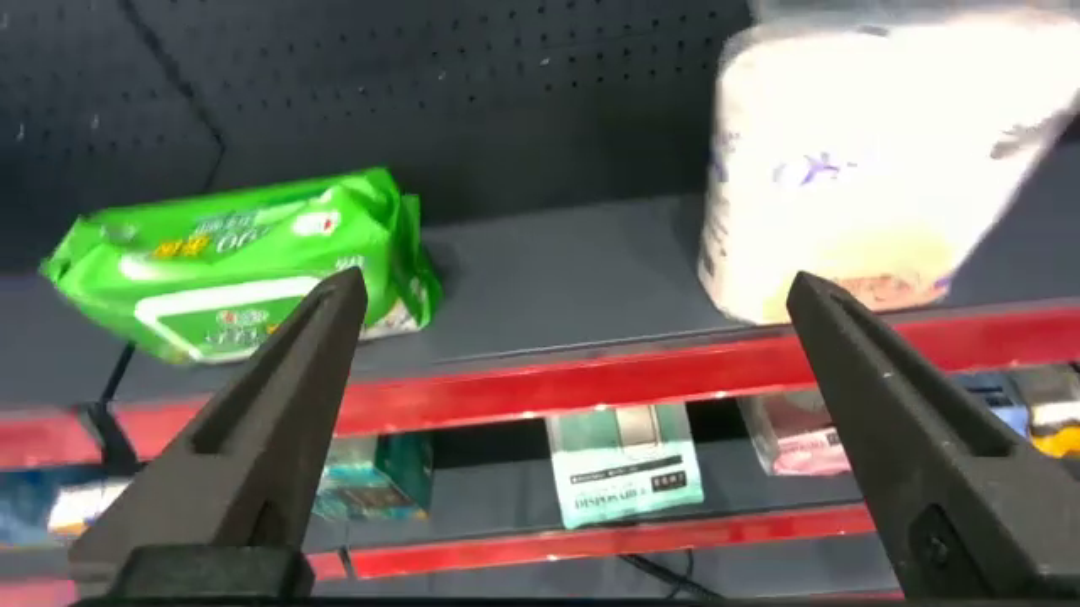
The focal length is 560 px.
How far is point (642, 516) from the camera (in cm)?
67.1
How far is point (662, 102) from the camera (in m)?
0.50
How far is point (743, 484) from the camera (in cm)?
68.8
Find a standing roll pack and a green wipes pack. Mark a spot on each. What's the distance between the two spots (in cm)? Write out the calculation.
Standing roll pack: pixel (861, 169), depth ≈ 25.9 cm
Green wipes pack: pixel (245, 268), depth ≈ 30.2 cm
Gap in the image plane ≈ 31.2 cm
Depth gap = 30.2 − 25.9 = 4.3 cm
Total distance = √(gap in the image plane² + depth gap²) = √(31.2² + 4.3²) = 31.5 cm
